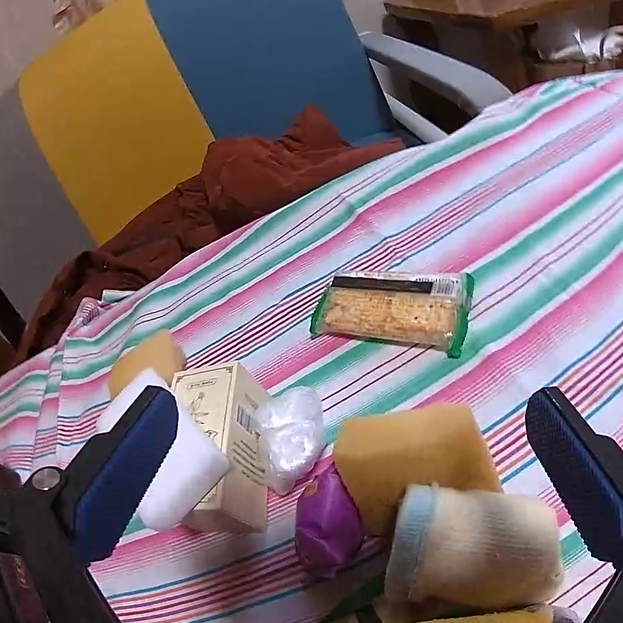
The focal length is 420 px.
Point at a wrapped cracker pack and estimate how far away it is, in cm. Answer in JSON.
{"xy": [394, 310], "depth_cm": 27.7}
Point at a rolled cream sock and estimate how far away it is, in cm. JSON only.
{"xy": [472, 549], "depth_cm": 13.1}
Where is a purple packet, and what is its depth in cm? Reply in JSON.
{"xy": [327, 528], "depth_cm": 16.8}
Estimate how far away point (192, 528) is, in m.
0.217
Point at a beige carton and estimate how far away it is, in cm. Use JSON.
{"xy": [230, 443], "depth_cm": 21.0}
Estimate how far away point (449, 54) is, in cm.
101.1
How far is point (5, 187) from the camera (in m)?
0.759
